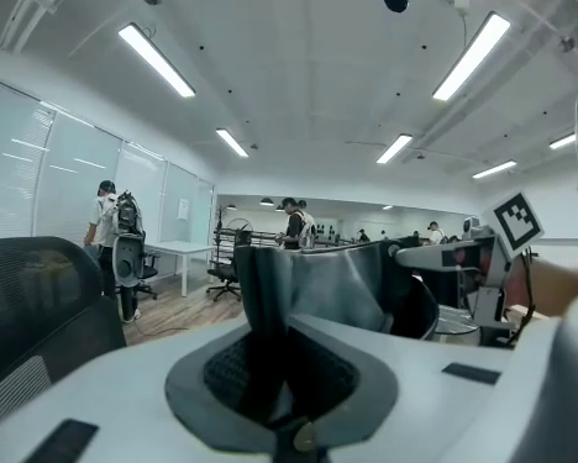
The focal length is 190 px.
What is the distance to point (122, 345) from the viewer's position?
35.4 centimetres

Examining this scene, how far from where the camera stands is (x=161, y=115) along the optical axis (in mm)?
2989

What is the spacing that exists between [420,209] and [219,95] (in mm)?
6483

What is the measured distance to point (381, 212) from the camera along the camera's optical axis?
19.689ft

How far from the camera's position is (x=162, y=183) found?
136.44 inches

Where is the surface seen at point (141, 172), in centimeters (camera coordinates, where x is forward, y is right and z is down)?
(283.4, -281.1, -111.6)

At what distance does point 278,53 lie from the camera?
7.636ft

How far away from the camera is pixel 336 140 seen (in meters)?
5.024

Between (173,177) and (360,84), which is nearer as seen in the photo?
(360,84)

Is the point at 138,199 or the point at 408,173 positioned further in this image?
the point at 408,173

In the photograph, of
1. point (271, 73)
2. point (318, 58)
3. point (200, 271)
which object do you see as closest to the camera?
point (318, 58)

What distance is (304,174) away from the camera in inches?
225.06

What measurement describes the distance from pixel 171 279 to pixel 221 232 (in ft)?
7.818

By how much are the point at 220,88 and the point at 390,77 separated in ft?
10.908

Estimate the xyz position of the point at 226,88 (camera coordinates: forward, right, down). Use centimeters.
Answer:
(314.8, -126.8, -301.6)

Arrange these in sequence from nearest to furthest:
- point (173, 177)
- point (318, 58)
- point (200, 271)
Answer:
point (318, 58), point (173, 177), point (200, 271)

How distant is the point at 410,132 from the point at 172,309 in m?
6.405

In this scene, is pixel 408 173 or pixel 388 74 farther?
pixel 408 173

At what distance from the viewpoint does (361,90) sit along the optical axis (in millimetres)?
3015

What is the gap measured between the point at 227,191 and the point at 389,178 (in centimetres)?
529.5

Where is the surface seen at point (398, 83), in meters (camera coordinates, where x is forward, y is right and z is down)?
(2.627, 2.091, -2.698)

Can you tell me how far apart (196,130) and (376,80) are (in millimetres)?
4413

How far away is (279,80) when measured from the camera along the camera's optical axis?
2.972 meters
